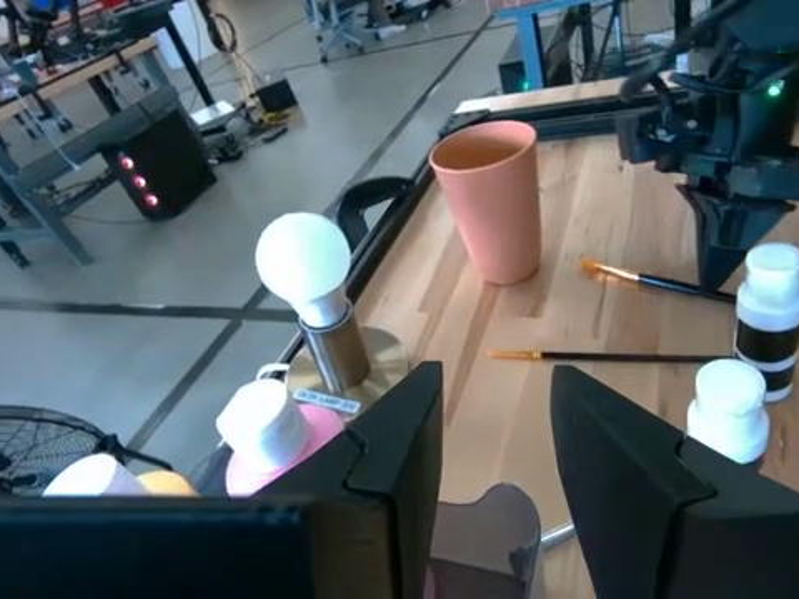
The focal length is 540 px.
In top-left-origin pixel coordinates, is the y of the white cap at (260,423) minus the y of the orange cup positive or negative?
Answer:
Positive.
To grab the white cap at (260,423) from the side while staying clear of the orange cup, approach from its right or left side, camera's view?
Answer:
Left.
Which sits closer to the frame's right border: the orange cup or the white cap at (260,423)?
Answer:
The orange cup.
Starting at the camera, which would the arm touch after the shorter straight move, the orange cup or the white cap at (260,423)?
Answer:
The white cap.
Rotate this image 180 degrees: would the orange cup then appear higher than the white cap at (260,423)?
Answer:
No.
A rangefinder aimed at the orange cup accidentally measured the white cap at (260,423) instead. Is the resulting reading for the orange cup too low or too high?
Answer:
Too low.
